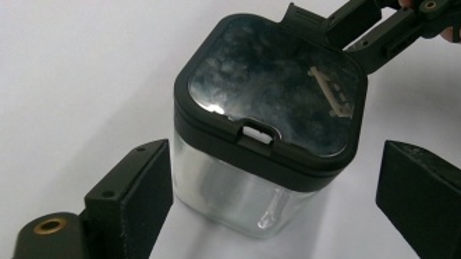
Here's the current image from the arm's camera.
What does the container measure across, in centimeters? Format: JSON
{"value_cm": 7.0}

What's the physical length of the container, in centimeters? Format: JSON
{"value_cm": 10.0}

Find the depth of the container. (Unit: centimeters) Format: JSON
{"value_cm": 12.3}

